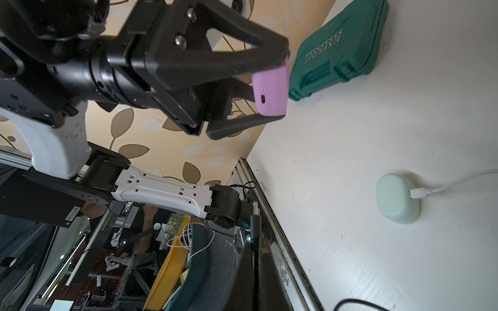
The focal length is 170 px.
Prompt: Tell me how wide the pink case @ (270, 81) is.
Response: approx. 2.6 centimeters

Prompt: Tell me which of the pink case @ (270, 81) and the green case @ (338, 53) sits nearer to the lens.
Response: the pink case

